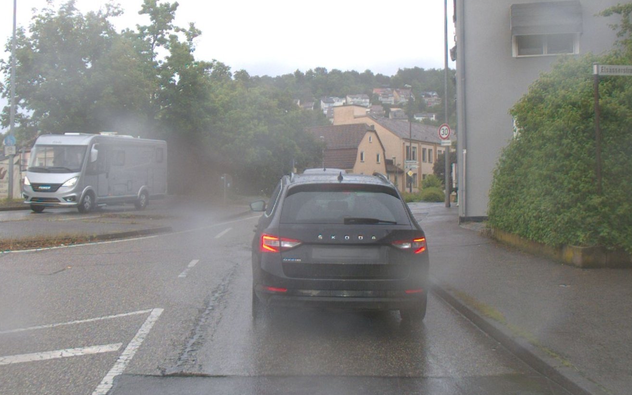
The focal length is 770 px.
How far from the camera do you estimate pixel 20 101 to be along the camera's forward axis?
30.6 meters

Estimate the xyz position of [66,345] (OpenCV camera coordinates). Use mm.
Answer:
(-2150, 1217, 6628)

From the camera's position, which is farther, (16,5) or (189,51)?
(189,51)

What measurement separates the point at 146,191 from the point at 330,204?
77.3ft

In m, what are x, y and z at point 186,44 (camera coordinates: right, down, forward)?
(-6.76, -7.61, 39.97)

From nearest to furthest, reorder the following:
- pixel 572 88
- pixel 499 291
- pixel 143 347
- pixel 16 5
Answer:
pixel 143 347, pixel 499 291, pixel 572 88, pixel 16 5

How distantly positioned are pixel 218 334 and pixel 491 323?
2642 mm

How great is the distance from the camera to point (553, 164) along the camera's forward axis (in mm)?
12345

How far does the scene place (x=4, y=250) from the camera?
13.4 meters

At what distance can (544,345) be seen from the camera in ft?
21.7

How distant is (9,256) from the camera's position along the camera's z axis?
1290cm

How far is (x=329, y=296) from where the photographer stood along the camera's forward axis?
669 centimetres

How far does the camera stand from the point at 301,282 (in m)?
6.69

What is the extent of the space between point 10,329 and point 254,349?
238 cm

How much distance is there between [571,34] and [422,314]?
15.4 metres

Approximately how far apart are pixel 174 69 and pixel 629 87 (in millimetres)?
33267

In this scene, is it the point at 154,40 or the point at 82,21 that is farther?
the point at 154,40

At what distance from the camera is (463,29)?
68.0ft

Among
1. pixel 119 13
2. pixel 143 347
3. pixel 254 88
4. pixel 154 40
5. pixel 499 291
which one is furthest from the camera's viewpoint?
pixel 254 88

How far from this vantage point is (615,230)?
1141cm

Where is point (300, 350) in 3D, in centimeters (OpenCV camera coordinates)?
(-13, 125, 667)

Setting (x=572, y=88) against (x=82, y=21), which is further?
(x=82, y=21)

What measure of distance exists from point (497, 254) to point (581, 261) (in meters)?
2.33
